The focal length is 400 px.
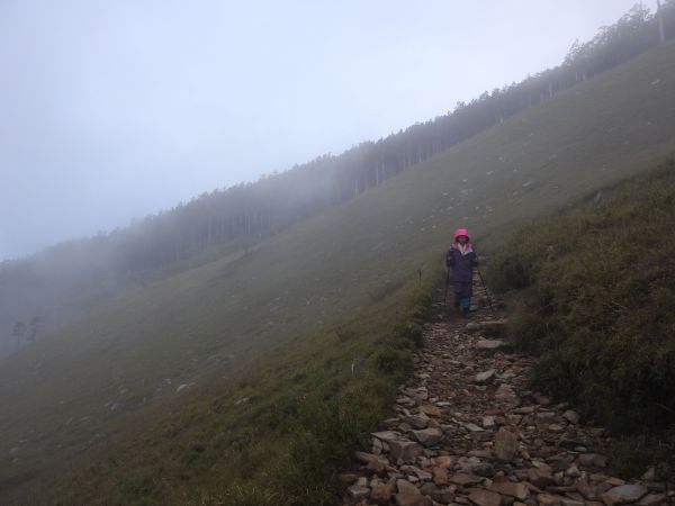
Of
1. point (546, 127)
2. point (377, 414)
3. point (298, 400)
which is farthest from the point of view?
point (546, 127)

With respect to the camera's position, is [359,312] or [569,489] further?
[359,312]

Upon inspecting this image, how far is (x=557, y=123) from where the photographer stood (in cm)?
5756

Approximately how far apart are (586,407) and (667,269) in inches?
121

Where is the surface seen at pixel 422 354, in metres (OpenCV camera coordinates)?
(2.04, 2.44, 9.70)

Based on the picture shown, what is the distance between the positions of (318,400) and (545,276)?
657 centimetres

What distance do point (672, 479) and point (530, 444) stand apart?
1662mm

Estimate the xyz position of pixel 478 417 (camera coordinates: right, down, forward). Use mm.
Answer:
(2374, 2771, 6801)

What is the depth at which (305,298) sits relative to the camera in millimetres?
35812

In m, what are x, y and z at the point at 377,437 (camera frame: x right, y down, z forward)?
(0.61, 2.81, 6.14)

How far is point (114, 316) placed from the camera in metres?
69.9

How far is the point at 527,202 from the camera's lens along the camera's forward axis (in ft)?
109

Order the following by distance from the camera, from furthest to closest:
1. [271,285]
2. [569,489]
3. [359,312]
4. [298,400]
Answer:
1. [271,285]
2. [359,312]
3. [298,400]
4. [569,489]

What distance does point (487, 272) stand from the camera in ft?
49.6

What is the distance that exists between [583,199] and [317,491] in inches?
863

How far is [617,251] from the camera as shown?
29.3ft

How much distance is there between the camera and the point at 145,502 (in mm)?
10461

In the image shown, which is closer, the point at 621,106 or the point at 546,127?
the point at 621,106

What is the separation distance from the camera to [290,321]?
3091cm

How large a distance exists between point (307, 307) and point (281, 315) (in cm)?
272

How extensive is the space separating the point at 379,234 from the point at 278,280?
526 inches

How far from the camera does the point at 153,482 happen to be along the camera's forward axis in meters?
11.3

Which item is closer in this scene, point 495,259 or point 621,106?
point 495,259
